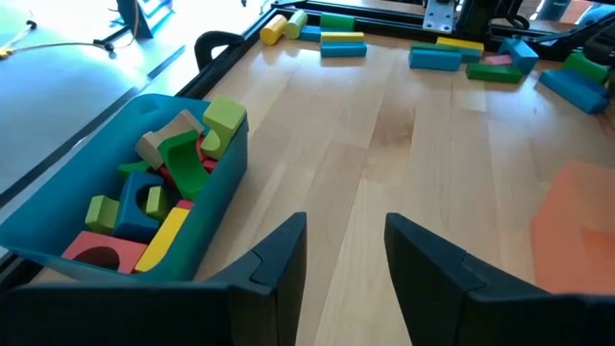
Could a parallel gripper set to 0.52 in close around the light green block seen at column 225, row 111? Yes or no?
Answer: no
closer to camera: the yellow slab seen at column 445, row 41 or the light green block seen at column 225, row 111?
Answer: the light green block
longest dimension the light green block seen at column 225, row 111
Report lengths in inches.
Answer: around 2.1 in
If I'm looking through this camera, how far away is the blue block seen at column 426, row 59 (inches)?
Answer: around 19.1 in
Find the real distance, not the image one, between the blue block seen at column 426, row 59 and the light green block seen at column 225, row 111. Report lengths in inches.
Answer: around 14.0 in
